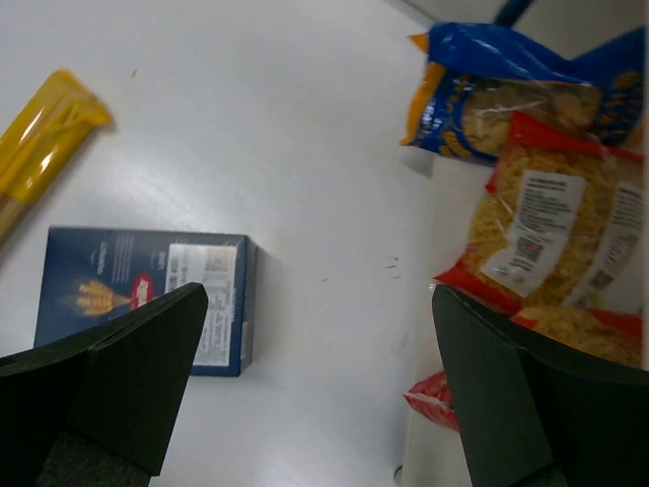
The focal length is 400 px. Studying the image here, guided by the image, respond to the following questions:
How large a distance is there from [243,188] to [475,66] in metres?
0.284

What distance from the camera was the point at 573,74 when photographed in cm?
33.1

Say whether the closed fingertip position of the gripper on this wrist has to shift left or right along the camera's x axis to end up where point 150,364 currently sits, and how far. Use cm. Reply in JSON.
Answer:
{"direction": "left", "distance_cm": 4.3}

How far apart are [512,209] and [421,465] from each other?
10.54 inches

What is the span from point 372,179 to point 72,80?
385mm

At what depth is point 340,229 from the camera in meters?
0.485

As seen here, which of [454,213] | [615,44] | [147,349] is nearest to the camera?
[147,349]

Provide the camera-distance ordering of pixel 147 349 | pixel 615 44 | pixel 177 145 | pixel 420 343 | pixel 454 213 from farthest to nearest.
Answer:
pixel 177 145, pixel 454 213, pixel 420 343, pixel 615 44, pixel 147 349

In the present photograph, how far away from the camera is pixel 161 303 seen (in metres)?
0.118

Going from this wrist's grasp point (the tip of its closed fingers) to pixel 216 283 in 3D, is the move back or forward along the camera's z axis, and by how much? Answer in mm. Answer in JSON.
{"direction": "forward", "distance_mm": 240}

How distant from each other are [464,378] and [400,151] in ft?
1.390

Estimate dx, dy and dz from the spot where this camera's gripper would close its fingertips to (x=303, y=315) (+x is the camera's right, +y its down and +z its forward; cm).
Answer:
(-2.9, 6.8, 31.8)

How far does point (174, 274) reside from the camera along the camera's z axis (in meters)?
0.387

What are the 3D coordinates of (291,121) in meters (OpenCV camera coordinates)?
(-0.053, -0.150, 0.501)

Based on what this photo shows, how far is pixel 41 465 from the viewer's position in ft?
0.229

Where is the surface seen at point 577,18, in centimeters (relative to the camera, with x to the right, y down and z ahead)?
(23.2, -21.1, 37.4)

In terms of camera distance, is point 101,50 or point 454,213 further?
point 101,50

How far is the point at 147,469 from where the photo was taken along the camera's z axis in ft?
0.340

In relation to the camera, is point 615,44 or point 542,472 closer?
point 542,472

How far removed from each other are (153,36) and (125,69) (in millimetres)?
57

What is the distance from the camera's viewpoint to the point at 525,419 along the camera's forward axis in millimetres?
77

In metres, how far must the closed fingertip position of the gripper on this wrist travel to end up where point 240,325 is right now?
0.259

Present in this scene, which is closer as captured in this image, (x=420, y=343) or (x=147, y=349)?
(x=147, y=349)

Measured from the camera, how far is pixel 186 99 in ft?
1.619

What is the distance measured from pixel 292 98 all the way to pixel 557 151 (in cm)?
31.1

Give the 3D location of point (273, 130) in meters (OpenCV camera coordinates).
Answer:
(-0.075, -0.138, 0.497)

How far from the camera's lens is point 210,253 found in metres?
0.393
